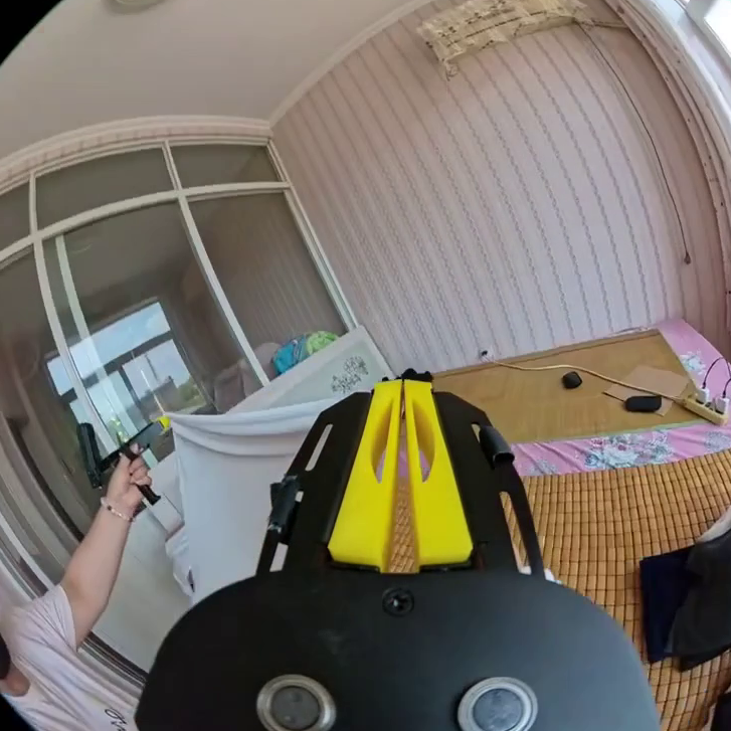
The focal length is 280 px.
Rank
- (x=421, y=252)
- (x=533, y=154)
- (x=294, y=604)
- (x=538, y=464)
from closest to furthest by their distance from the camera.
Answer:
1. (x=294, y=604)
2. (x=538, y=464)
3. (x=533, y=154)
4. (x=421, y=252)

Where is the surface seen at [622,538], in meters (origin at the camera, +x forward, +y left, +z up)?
(0.372, -0.550, -0.374)

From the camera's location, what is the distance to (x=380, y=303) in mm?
1864

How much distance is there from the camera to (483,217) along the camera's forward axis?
1.295 m

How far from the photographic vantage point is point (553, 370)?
1.137m

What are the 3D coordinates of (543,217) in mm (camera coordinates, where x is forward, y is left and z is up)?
(1128, -862, 758)

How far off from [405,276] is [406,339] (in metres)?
0.422

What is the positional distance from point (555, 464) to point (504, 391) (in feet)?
1.844

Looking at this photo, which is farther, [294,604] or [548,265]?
[548,265]

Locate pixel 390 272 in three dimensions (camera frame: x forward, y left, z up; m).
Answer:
(1.727, -0.149, 0.582)

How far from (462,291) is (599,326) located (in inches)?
31.66

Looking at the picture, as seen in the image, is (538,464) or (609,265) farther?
(609,265)

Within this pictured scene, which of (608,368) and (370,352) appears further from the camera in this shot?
(370,352)

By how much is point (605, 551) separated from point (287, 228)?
220.0 cm

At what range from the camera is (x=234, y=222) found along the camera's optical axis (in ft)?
4.966

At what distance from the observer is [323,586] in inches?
1.77

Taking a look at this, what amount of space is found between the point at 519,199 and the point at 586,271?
0.504m

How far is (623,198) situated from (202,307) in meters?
2.145

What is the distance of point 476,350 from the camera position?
1.639 m

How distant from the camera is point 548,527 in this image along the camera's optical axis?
1.703 feet

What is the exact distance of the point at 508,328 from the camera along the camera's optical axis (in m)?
1.472

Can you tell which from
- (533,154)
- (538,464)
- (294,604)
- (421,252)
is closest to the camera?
(294,604)

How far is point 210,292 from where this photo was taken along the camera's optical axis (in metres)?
1.337
